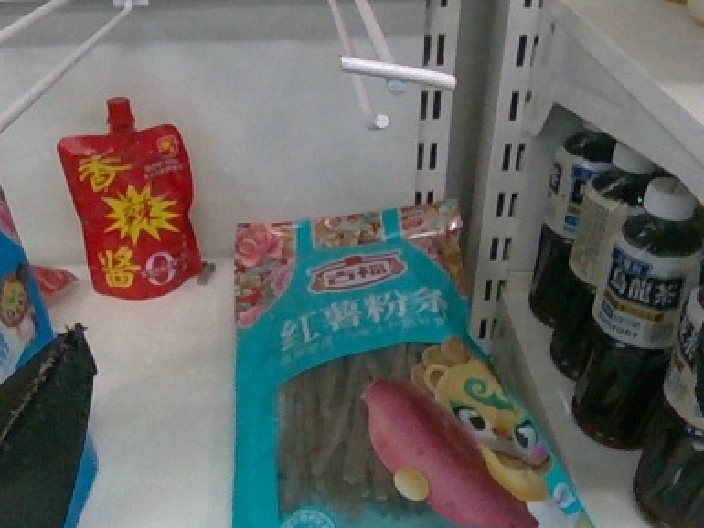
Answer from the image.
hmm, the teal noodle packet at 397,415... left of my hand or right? Right.
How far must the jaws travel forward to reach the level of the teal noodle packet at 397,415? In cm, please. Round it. Approx. 24 centimeters.
